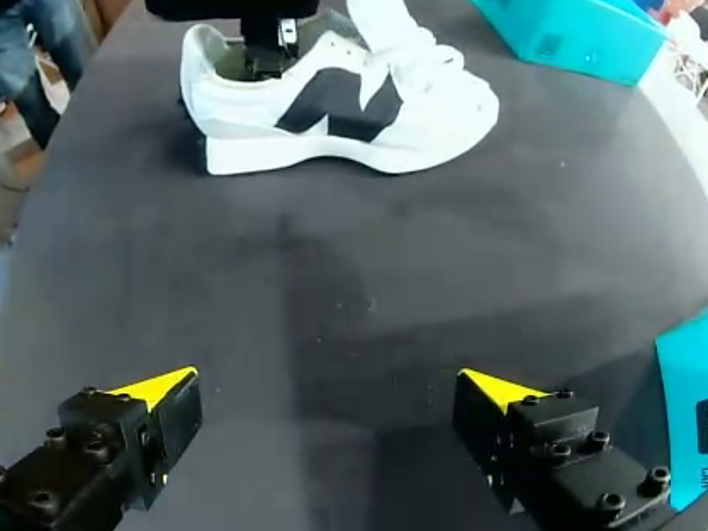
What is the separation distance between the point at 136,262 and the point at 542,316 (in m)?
0.34

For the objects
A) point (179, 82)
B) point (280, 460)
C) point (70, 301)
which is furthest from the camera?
point (179, 82)

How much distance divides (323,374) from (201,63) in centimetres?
24.2

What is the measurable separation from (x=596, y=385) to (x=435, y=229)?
203mm

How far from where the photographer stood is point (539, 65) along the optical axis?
42.4 cm

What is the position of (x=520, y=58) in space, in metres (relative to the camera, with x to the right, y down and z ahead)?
(0.252, -0.298, 0.420)

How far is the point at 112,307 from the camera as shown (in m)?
0.24

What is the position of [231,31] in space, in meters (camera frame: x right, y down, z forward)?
(-0.165, -0.325, 0.397)

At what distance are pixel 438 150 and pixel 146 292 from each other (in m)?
0.27

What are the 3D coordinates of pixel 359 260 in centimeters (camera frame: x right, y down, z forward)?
(0.4, -0.4, 27.4)

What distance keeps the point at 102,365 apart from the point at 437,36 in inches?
21.70

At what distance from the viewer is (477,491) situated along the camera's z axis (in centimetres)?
21.0

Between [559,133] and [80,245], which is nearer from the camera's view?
[80,245]

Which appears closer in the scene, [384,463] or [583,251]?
[384,463]

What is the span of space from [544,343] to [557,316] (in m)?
0.03

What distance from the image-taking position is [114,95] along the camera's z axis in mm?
335

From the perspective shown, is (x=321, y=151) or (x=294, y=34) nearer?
(x=294, y=34)

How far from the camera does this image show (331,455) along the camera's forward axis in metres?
0.22

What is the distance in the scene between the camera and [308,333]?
0.25 meters

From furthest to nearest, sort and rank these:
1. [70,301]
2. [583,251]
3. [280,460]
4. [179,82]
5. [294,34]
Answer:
[179,82], [583,251], [70,301], [280,460], [294,34]

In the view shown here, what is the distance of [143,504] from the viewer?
60 millimetres

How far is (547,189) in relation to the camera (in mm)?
323

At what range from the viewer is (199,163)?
0.981 ft
